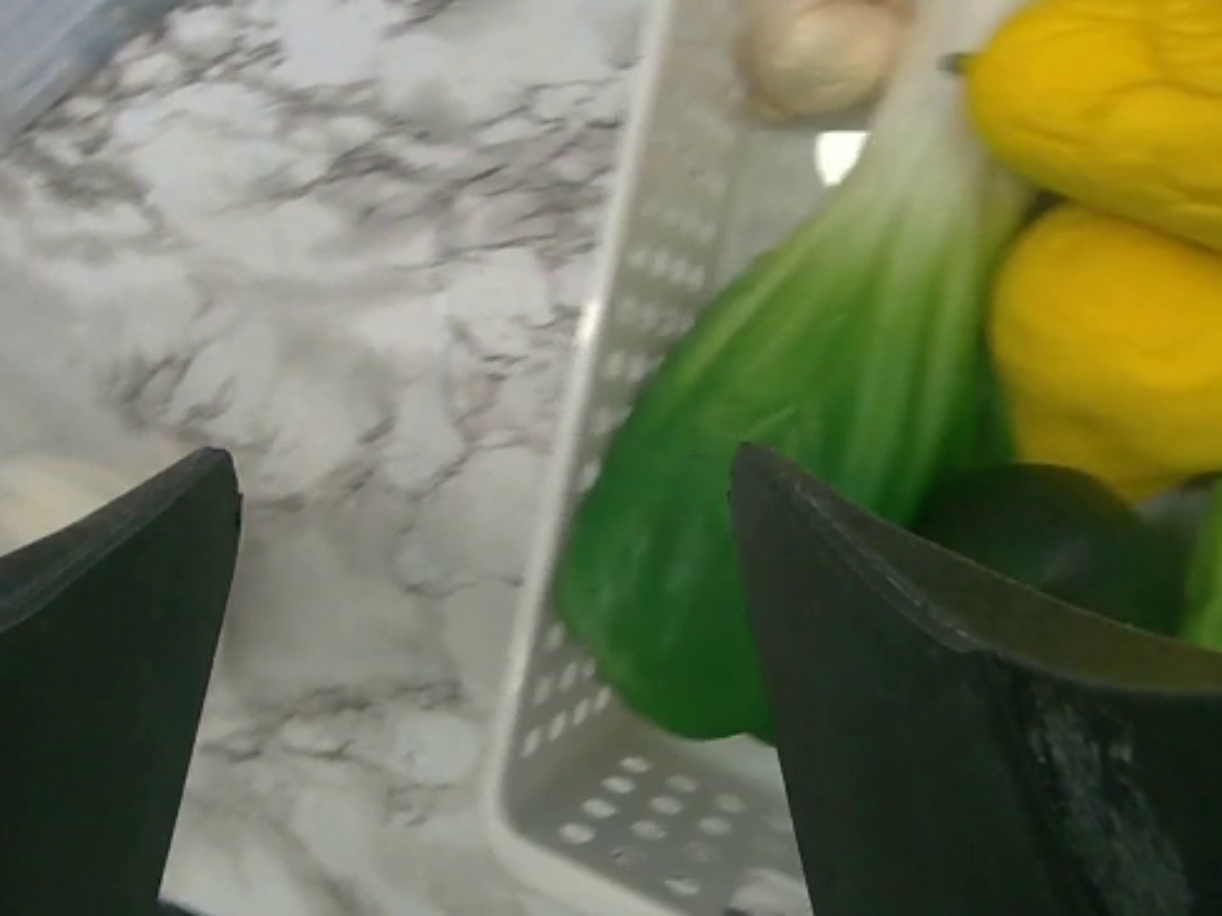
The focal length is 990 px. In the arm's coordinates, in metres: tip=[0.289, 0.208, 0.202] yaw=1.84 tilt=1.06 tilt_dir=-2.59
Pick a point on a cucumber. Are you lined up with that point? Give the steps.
Cucumber: pixel (1047, 525)
Going straight down, the gripper lands at: (684, 468)
Gap right in the picture ~ 0.078 m
Gap up in the picture ~ -0.013 m
Picture right, in the arm's axes = (cos(yaw), sin(yaw)) = (cos(1.84), sin(1.84)) = (-0.266, 0.964)
Picture up, in the arm's axes = (-sin(yaw), cos(yaw)) = (-0.964, -0.266)
Move = gap right * picture right + gap up * picture up = 0.078 * (-0.266, 0.964) + (-0.013) * (-0.964, -0.266) = (-0.008, 0.079) m
Target = tip + move = (0.289, 0.208) + (-0.008, 0.079) = (0.281, 0.287) m
Length of the move = sqrt((-0.008)**2 + 0.079**2) = 0.079 m
Lined up (within 0.02 m)? 0.079 >= 0.02, so no
